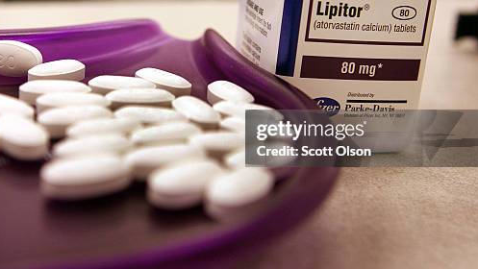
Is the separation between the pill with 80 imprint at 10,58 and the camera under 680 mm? Yes.
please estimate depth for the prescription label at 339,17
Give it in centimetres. Roughly 28.5 cm.
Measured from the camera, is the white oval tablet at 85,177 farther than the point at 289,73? No.
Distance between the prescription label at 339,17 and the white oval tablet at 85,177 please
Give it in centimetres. About 9.0 cm apart.
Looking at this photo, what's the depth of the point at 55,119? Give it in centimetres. Close to 25.6 cm.
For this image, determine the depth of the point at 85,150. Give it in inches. 9.5 in from the camera.
